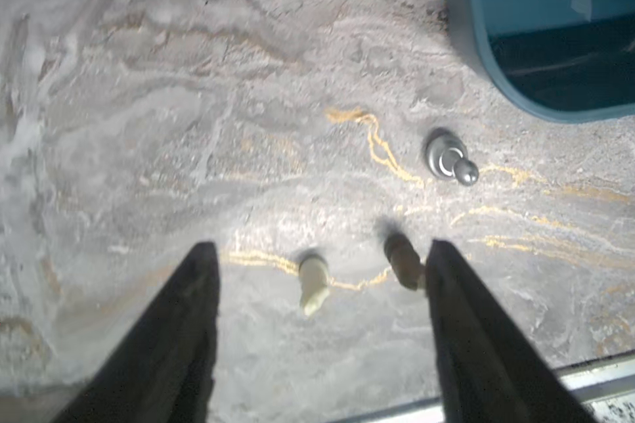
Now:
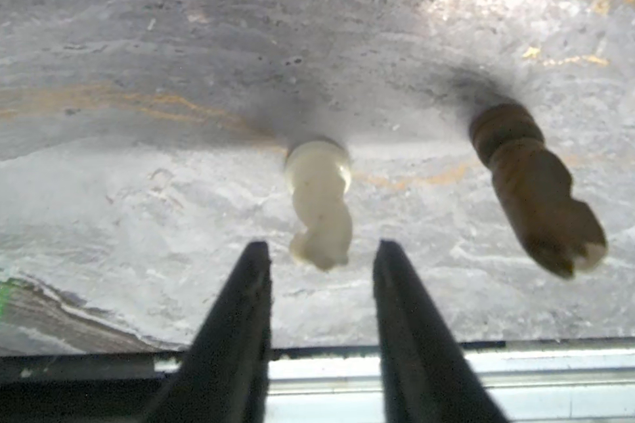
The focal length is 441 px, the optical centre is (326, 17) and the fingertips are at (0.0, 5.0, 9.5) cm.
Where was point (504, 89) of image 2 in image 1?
[393, 227]
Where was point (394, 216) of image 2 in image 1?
[360, 308]
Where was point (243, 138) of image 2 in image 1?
[284, 270]
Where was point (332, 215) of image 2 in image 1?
[318, 287]
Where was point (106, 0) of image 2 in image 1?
[229, 209]
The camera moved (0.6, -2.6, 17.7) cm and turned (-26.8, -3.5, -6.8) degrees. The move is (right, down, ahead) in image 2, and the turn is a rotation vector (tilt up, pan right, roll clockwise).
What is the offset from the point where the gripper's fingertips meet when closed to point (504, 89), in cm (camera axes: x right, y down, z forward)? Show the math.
Match in image 1: (393, 227)
Lens distortion: small
Without the rotation = (393, 227) rotated by (26.8, 3.5, 6.8) degrees = (402, 15)
Disparity in x = 402 - 504 = -102 px
Pixels from centre = 402 - 326 = 76 px
Depth = (focal length · move right - pixels from centre · move ahead) / disparity = (441 · 0.6 - 76 · 17.7) / (-102) = (264.6 - 1345.2) / (-102) = -1080.6 / (-102) = 10.6 cm
Right of the camera = (x - centre x) · depth / focal length = (504 - 326) · 10.6 / 441 = 4.3 cm
Down from the camera = (y - centre y) · depth / focal length = (89 - 17) · 10.6 / 441 = 1.7 cm
From the fingertips = (right, down, depth) - fingertips = (4.3, 1.7, 10.6) - (0.0, 5.0, 9.5) = (4.3, -3.3, 1.1) cm
Between the fingers? no
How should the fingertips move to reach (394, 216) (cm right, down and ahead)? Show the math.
Match in image 1: (360, 308)
Lens distortion: small, but non-square pixels can throw off triangulation
Depth ≈ 12.9 cm
Right of the camera ≈ 2.0 cm
Down from the camera ≈ 5.5 cm
From the fingertips = (right, down, depth) - fingertips = (2.0, 5.5, 12.9) - (0.0, 5.0, 9.5) = (2.0, 0.5, 3.4) cm
Between the fingers? no
